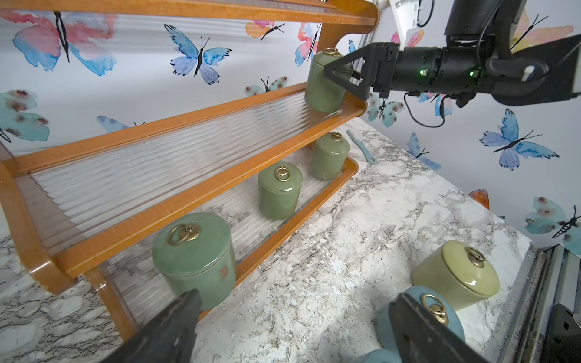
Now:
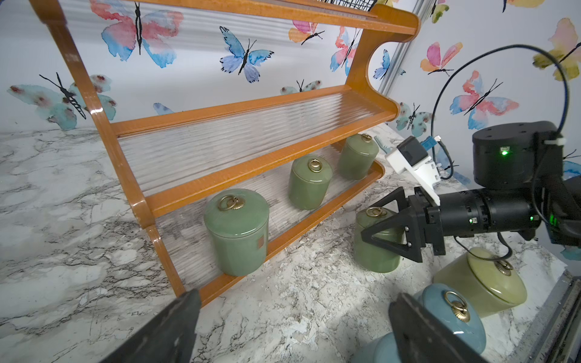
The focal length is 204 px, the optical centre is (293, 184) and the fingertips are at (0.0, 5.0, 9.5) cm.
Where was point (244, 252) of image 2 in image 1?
[208, 286]
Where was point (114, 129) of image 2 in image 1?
[17, 165]
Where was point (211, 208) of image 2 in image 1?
[162, 243]
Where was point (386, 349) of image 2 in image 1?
[373, 361]
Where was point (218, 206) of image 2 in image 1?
[168, 240]
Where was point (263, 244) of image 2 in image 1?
[229, 272]
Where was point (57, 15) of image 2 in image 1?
out of view
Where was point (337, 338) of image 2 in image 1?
[319, 358]
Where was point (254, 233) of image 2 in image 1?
[215, 264]
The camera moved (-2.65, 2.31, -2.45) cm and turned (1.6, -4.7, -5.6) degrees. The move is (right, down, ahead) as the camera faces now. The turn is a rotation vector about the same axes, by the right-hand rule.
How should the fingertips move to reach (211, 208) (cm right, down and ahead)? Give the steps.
In image 1: (162, 243)
Lens distortion: small
With the camera's turn undone = (162, 243) rotated by (-1.6, 4.7, 5.6) degrees = (179, 234)
Disparity in x = 179 - 211 = -32 px
Pixels from centre = 179 - 293 = -114 px
Depth = (focal length * move right - pixels from centre * move ahead) / disparity = (204 * (-2.65) - (-114) * (-2.45)) / (-32) = (-540.6 - 279.3) / (-32) = -819.9 / (-32) = 25.6 cm
Right of the camera: about -10.3 cm
Down from the camera: about 2.8 cm
From the fingertips = (right, down, depth) - fingertips = (-10.3, 2.8, 25.6) - (0.0, 5.0, 9.5) = (-10.3, -2.2, 16.1) cm
If I closed now, would that point be between the fingertips? no
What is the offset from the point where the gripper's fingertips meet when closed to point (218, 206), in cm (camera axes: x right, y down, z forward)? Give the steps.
In image 1: (168, 240)
Lens distortion: small
With the camera's turn undone = (168, 240) rotated by (-1.6, 4.7, 5.6) degrees = (184, 232)
Disparity in x = 184 - 218 = -34 px
Pixels from centre = 184 - 293 = -109 px
Depth = (focal length * move right - pixels from centre * move ahead) / disparity = (204 * (-2.65) - (-109) * (-2.45)) / (-34) = (-540.6 - 267.05) / (-34) = -807.65 / (-34) = 23.8 cm
Right of the camera: about -8.8 cm
Down from the camera: about 2.4 cm
From the fingertips = (right, down, depth) - fingertips = (-8.8, 2.4, 23.8) - (0.0, 5.0, 9.5) = (-8.8, -2.6, 14.3) cm
If I closed now, would that point be between the fingertips? no
